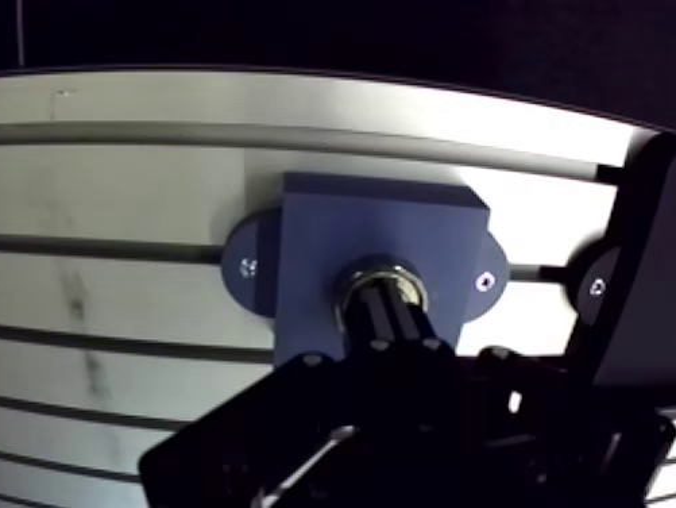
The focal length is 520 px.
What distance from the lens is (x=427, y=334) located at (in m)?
0.152

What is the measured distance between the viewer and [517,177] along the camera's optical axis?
0.667 feet

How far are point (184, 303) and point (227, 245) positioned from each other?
0.039 metres

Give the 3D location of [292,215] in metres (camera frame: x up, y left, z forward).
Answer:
(0.013, 0.016, 0.176)

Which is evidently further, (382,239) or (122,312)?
(122,312)

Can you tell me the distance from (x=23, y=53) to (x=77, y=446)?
8.27 inches

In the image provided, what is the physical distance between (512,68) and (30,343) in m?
0.251

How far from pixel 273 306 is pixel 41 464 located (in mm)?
197

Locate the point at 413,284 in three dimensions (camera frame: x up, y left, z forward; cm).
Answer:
(-1.1, -2.7, 18.4)

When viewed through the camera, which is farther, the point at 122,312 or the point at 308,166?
the point at 122,312

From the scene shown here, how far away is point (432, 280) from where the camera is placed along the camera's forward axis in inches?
7.52

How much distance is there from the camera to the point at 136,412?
24.1 centimetres

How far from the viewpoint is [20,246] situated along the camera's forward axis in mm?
201

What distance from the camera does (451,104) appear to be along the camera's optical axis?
18.8 centimetres

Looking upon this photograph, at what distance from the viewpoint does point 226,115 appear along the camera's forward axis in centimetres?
18.2

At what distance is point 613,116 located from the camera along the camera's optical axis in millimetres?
196

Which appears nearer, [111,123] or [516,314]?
[111,123]
